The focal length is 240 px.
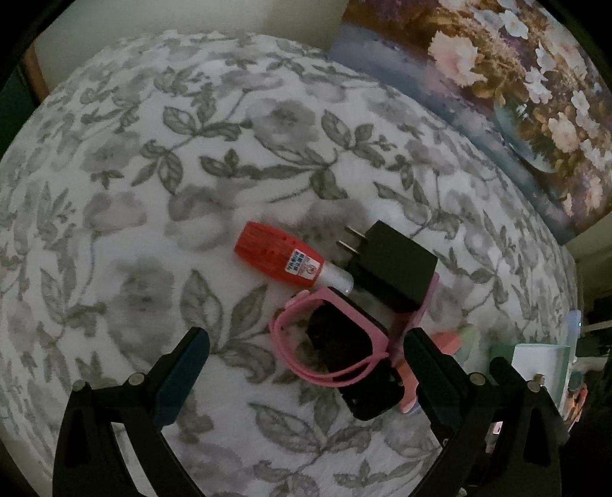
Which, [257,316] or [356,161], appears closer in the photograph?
[257,316]

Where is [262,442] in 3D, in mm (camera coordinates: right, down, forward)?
(-27, 117, 118)

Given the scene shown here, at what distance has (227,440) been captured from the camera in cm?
11.4

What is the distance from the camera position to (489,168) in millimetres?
241

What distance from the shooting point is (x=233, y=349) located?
13.1 centimetres

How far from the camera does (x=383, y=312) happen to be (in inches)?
6.14

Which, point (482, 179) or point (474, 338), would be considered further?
point (482, 179)

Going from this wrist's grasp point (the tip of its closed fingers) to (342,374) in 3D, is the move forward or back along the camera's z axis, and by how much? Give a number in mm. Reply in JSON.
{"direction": "back", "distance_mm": 24}

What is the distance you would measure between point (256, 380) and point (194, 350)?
54 millimetres

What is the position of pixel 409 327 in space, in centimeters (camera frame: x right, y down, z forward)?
(6.9, 4.3, 14.1)

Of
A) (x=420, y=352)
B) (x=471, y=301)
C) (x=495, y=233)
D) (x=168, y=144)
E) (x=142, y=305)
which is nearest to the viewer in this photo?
(x=420, y=352)

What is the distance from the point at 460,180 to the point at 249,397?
287 mm

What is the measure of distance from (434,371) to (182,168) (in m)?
0.20

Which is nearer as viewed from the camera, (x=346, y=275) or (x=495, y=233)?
(x=346, y=275)

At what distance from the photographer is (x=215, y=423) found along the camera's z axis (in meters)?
0.12

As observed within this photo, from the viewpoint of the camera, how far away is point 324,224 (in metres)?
0.16

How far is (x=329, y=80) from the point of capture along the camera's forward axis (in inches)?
8.28

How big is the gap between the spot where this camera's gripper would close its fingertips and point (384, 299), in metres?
0.06

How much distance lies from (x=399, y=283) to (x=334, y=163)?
4.24 inches

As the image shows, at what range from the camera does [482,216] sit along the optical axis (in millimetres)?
207

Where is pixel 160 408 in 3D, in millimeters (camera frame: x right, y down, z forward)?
(-49, 50, 58)

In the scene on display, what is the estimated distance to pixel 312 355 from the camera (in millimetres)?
140

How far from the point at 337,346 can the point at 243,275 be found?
2.80 inches

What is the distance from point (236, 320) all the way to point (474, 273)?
8.28 inches

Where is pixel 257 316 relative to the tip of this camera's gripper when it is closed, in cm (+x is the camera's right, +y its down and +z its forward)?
(-2.8, -0.2, 0.8)

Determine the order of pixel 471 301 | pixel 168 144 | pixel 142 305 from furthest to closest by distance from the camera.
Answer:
pixel 471 301 → pixel 168 144 → pixel 142 305

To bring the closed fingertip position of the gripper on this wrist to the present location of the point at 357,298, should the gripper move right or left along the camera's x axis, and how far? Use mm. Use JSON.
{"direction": "right", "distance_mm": 36}
